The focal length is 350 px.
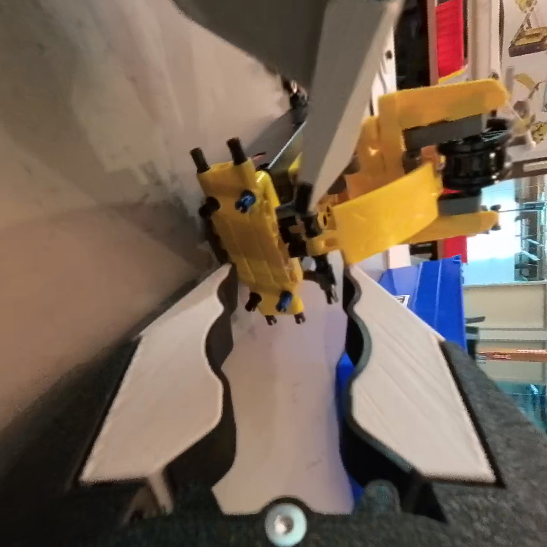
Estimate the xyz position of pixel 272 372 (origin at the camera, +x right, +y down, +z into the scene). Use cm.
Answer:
(0.1, 5.9, 20.2)

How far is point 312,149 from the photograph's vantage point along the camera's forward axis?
0.348 ft

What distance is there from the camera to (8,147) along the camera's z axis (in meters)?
0.094

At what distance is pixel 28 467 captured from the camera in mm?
64

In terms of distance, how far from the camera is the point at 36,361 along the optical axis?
9.4 centimetres

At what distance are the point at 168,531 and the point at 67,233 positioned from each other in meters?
0.085

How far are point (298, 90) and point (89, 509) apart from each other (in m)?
0.255

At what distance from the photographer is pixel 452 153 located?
0.153 m

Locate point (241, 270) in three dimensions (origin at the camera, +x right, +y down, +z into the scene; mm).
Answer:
(-13, 0, 160)

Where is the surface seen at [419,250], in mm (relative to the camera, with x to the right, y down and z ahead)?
(838, -121, 1963)

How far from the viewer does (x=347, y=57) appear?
0.085 m

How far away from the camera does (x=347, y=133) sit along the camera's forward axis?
0.105 metres

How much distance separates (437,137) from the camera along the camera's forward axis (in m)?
0.148

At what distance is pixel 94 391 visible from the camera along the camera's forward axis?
0.079 metres

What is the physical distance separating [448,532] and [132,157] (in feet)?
0.436

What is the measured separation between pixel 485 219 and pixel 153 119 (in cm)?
14.8
